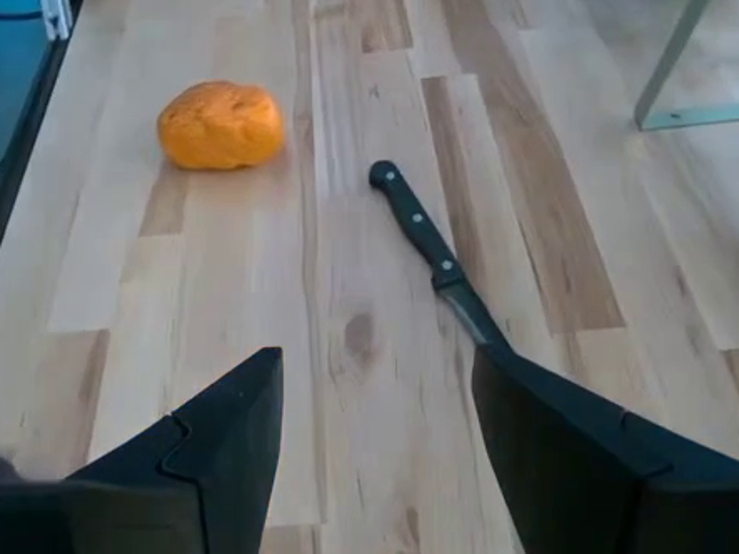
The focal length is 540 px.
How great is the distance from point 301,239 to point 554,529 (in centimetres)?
29.6

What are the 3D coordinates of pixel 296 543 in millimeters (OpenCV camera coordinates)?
(-36, 131, 264)

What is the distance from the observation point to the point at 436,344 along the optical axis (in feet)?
1.037

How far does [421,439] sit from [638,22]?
15.64 inches

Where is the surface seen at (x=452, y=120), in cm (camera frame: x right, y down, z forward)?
(6.2, -11.7, 41.0)

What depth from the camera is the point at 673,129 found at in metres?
0.396

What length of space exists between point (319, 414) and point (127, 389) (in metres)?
0.115

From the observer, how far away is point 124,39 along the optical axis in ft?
1.589

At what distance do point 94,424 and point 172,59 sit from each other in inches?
12.82

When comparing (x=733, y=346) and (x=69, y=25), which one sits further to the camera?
(x=69, y=25)

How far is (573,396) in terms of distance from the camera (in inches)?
3.25

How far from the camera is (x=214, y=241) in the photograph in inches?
14.22

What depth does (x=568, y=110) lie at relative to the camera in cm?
41.1

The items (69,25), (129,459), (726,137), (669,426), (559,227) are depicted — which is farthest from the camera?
(69,25)

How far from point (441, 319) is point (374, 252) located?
0.062m

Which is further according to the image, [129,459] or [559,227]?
[559,227]

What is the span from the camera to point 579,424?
73mm

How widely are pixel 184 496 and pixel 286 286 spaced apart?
289 mm

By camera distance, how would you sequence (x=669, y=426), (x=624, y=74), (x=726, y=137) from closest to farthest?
(x=669, y=426) → (x=726, y=137) → (x=624, y=74)

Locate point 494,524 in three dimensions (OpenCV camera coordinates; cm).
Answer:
(6.0, 12.0, 26.6)

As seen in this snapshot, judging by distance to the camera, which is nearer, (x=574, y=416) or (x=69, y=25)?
(x=574, y=416)

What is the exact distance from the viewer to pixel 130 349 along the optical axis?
0.321m

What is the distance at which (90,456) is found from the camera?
0.288m
